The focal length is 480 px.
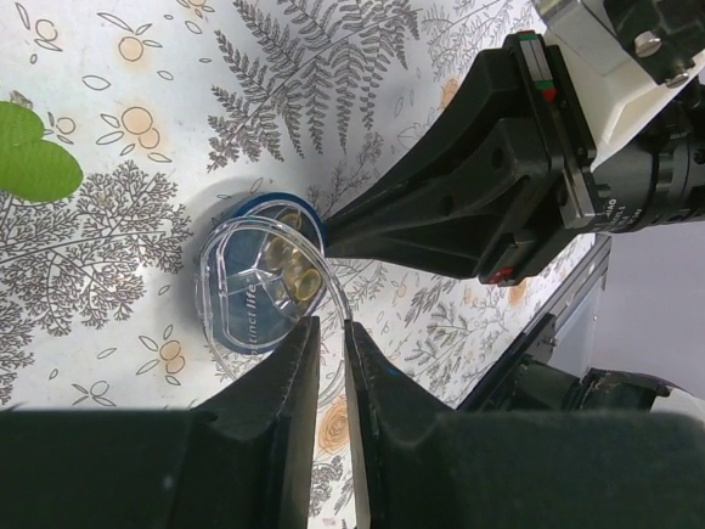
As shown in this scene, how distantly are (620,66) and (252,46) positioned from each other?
138 mm

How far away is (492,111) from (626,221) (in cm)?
7.4

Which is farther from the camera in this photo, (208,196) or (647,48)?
(208,196)

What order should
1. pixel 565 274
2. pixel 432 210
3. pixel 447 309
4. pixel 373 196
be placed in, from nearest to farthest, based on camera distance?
pixel 432 210 < pixel 373 196 < pixel 447 309 < pixel 565 274

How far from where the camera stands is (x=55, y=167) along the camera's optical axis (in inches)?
4.67

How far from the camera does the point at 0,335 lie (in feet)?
0.50

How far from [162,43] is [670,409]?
47.6 centimetres

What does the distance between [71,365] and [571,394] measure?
1.509 feet

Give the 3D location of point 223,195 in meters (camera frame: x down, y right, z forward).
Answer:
(-0.030, -0.056, 0.205)

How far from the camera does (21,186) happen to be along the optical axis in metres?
0.12

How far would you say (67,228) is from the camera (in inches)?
6.36

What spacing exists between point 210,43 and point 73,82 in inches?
2.18

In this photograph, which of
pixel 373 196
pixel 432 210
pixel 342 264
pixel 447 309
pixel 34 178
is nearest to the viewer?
pixel 34 178

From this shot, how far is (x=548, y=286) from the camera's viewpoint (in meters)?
0.56

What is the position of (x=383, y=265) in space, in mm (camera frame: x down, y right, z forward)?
(1, 20, 306)

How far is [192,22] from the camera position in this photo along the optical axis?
17.7cm

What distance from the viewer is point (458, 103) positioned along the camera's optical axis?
0.19 metres

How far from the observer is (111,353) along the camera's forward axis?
184mm

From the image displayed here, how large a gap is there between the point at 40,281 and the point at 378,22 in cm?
20.1

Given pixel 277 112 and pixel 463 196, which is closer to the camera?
pixel 463 196

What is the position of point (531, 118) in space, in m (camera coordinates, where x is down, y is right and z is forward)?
(-0.050, 0.061, 0.166)

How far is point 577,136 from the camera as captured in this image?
0.16 metres

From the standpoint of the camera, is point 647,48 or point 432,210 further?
point 432,210
